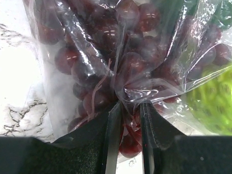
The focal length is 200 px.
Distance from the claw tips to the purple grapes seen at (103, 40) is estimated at 2.2 in.
